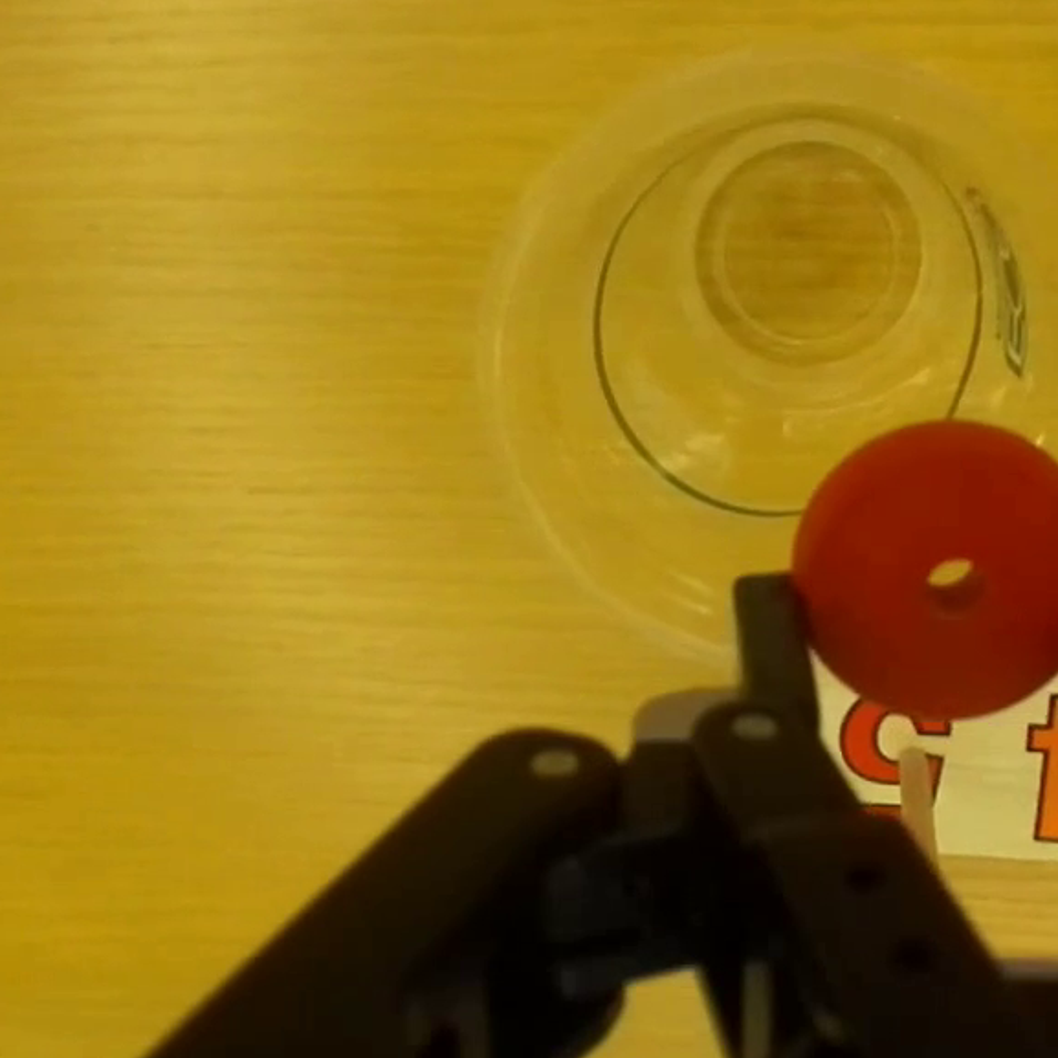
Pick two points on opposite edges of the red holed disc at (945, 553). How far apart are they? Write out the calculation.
Actual span ~ 3.6 cm
Edges: (908, 427), (992, 712)
Span in the image = sqrt((992 - 908)**2 + (712 - 427)**2) = 297 px
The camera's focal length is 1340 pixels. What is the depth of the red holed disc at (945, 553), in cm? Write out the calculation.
Depth = focal length * actual span / span in the image = 1340 * 3.6 / 297 = 16.2 cm
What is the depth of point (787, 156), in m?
0.291
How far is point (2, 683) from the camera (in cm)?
35.0
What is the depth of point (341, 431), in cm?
32.0
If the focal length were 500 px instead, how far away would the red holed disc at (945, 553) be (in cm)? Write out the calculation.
Depth = focal length * actual span / span in the image = 500 * 3.6 / 297 = 6.1 cm
